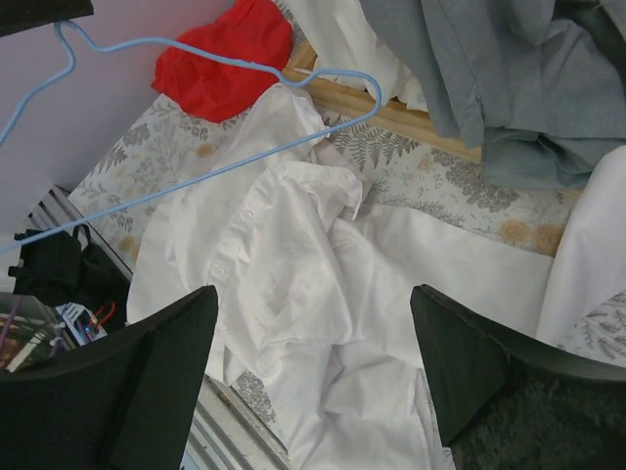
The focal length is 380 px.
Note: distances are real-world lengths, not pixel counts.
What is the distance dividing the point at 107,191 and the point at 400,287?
57.0 centimetres

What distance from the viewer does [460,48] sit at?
24.9 centimetres

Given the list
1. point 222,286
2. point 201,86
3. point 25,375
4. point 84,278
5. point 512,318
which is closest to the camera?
point 25,375

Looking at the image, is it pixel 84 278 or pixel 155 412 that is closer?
pixel 155 412

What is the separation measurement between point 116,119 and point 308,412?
2.316 ft

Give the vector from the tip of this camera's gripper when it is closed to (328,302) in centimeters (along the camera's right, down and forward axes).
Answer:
(1.4, 5.2, 28.1)

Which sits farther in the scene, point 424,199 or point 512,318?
point 424,199

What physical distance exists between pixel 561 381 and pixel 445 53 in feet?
0.838

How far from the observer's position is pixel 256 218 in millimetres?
495

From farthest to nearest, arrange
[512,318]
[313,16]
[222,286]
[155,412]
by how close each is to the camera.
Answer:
[222,286], [512,318], [313,16], [155,412]

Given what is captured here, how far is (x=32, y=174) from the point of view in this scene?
0.720 meters

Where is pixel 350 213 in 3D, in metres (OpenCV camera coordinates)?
(0.041, -0.031, 0.464)

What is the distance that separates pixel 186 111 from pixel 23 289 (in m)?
0.381

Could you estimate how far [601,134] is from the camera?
32.2cm

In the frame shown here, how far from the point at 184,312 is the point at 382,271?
0.340 metres

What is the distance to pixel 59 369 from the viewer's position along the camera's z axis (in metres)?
0.064

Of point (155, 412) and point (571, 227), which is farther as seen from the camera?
point (571, 227)

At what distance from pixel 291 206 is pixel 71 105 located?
1.718ft

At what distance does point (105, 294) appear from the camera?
1.871ft

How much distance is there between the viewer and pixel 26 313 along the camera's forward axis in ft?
2.115

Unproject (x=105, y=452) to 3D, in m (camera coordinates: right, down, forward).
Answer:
(-0.040, 0.040, 0.071)

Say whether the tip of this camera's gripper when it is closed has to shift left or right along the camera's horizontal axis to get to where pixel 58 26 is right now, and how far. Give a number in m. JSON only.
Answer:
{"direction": "left", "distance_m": 0.178}

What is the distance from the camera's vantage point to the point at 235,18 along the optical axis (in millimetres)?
757

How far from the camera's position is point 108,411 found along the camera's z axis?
0.231 ft

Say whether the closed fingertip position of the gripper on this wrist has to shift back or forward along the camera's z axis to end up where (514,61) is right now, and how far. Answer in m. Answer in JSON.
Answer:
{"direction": "forward", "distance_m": 0.142}

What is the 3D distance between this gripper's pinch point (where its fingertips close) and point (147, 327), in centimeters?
6.8

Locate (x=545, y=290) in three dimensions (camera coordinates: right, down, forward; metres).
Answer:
(0.234, 0.052, 0.388)
